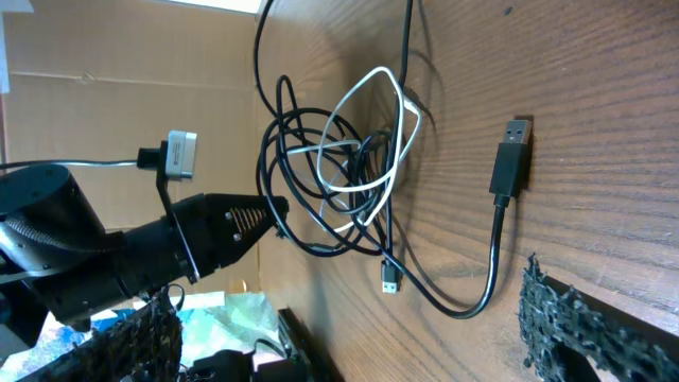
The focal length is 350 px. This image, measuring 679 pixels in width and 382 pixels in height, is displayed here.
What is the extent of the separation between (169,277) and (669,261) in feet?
1.002

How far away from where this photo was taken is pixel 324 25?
0.443m

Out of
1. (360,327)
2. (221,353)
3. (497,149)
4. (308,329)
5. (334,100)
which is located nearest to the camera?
(497,149)

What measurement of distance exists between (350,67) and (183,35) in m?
0.759

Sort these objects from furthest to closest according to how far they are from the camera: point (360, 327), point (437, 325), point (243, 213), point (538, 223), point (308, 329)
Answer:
point (308, 329)
point (360, 327)
point (243, 213)
point (437, 325)
point (538, 223)

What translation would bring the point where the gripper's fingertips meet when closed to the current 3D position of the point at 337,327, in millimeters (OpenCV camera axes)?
(2, 137, 334)

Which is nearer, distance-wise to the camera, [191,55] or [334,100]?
[334,100]

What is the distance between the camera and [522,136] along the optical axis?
0.168 m

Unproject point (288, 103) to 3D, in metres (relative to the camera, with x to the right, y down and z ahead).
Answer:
(-0.089, -0.159, 0.638)

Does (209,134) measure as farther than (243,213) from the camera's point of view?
Yes

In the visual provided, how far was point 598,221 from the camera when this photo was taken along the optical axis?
0.140 metres

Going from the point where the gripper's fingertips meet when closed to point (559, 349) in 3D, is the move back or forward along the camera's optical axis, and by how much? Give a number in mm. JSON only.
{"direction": "back", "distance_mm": 24}

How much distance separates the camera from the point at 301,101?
54.8 cm

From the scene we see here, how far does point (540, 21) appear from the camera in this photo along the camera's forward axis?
0.532 ft

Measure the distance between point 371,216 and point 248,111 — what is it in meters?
0.815

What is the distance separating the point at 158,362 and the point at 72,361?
0.099 feet

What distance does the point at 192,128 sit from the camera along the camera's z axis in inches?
37.17

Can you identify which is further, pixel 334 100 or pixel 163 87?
pixel 163 87

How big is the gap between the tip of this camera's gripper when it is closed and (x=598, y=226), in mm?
119

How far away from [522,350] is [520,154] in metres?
0.110

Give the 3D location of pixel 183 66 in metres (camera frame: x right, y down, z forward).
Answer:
(-0.416, -0.334, 0.929)

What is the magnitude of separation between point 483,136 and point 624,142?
7.3cm

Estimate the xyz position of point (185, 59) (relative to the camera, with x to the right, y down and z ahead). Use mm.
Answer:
(-411, -352, 931)

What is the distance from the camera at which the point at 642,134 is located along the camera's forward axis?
12.6 cm

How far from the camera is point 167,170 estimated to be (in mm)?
295

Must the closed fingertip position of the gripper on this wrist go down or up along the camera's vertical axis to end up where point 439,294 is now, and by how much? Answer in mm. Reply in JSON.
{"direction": "down", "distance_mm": 38}

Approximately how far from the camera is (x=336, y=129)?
406 millimetres
